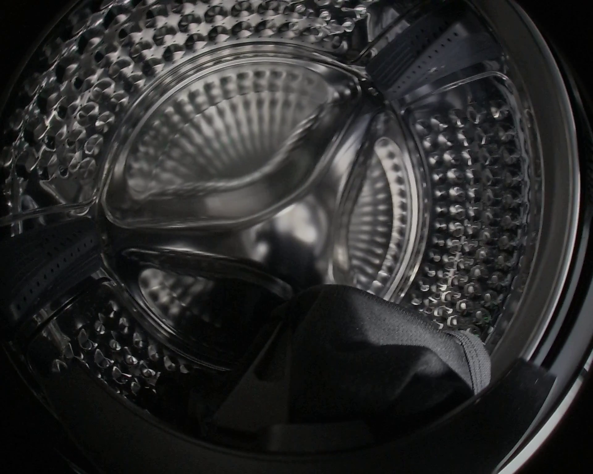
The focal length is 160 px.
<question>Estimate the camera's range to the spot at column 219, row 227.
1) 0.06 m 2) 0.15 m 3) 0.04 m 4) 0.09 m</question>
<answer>2) 0.15 m</answer>
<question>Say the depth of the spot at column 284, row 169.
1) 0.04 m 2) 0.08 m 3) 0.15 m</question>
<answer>3) 0.15 m</answer>
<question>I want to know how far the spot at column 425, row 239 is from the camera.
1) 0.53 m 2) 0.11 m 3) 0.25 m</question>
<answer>3) 0.25 m</answer>
